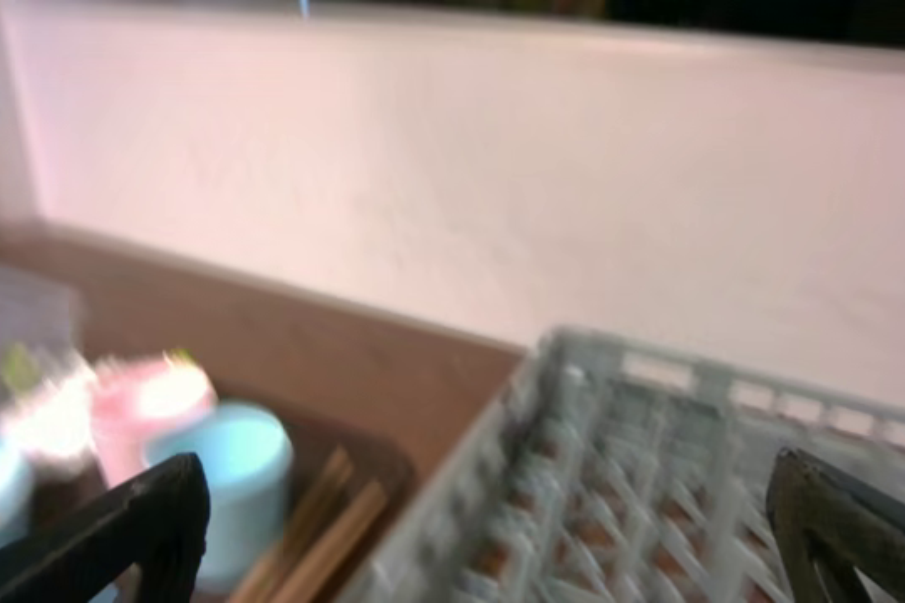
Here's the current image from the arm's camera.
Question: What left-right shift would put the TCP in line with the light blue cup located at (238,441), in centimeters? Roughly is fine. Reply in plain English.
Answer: The left-right offset of the light blue cup located at (238,441) with respect to the end effector is 16 cm to the left.

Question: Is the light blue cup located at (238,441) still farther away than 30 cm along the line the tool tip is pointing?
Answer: no

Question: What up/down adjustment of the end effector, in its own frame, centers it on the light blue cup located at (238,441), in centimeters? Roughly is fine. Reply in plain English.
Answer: For the arm to point straight at the light blue cup located at (238,441), its up/down shift in the tool frame is 16 cm down.

